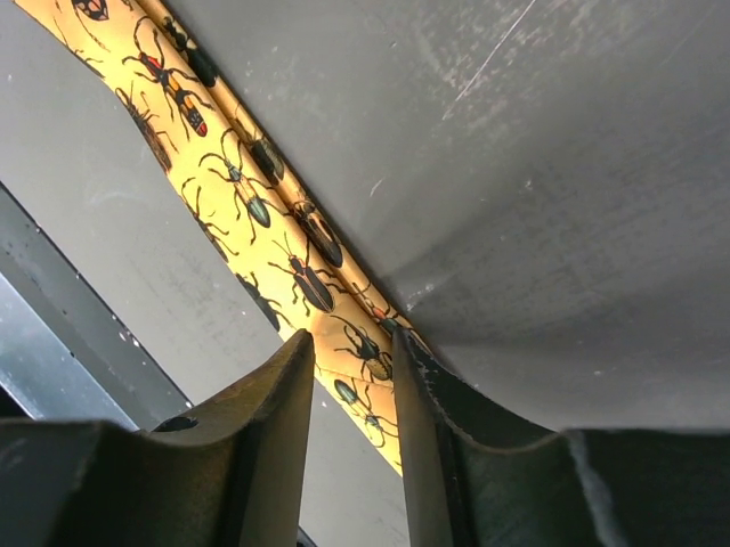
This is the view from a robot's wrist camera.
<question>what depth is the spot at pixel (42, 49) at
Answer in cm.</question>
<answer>17.9 centimeters.</answer>
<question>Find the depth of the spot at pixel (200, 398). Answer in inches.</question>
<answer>11.1 inches.</answer>
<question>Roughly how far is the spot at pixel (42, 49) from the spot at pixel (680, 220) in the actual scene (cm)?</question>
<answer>22.9 centimeters.</answer>
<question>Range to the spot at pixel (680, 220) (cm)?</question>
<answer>9.0 centimeters.</answer>
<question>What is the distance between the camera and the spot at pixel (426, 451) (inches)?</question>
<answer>3.2 inches.</answer>
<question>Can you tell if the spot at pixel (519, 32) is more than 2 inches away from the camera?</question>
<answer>Yes.</answer>
